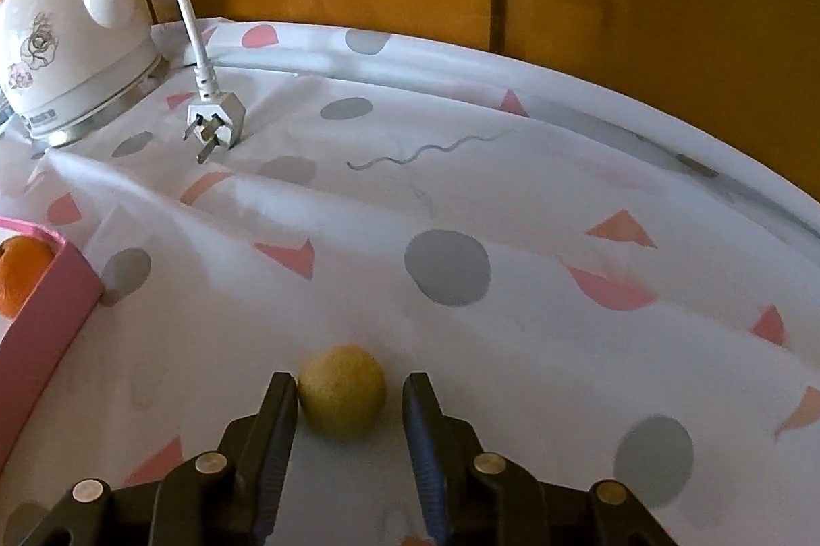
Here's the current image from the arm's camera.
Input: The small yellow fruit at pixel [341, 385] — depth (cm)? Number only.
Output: 11.0
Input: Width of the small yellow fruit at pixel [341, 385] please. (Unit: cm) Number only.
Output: 2.5
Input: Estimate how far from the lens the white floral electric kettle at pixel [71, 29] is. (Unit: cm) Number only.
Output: 22.3
